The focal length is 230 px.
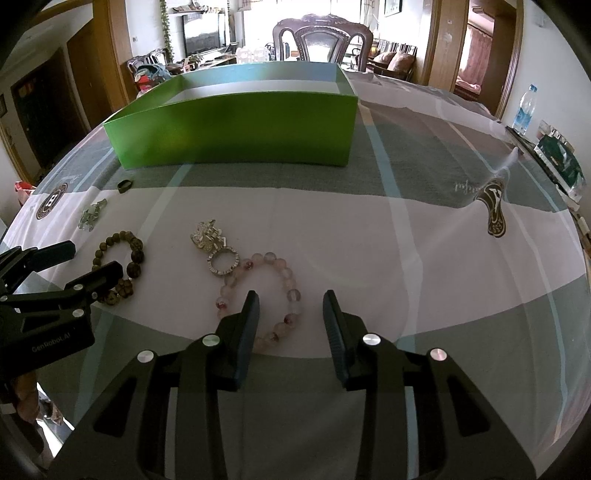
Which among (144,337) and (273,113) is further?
(273,113)

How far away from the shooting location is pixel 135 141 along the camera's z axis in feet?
0.63

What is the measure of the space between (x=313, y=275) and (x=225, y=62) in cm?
495.9

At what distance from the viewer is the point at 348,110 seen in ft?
0.53

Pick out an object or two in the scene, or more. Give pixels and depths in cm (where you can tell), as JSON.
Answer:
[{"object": "silver brooch", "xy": [214, 247], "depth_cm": 15.3}, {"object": "pink bead bracelet", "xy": [260, 295]}]

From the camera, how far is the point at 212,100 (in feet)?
0.53

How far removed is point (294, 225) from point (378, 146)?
0.533 feet

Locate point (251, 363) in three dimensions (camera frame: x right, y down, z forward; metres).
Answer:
(-0.022, 0.066, 0.107)

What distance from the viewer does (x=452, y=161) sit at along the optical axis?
0.24 metres

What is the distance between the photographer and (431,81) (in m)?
1.43

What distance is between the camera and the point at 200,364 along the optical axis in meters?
0.06

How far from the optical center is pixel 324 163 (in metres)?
0.21

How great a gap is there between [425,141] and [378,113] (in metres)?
0.10

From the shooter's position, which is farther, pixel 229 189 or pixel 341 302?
pixel 229 189

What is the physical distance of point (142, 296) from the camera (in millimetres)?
129

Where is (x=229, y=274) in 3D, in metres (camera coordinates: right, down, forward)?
(-0.040, 0.022, 0.141)

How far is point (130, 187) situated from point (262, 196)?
158 mm

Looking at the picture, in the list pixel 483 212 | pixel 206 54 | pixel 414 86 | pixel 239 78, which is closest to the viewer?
pixel 483 212
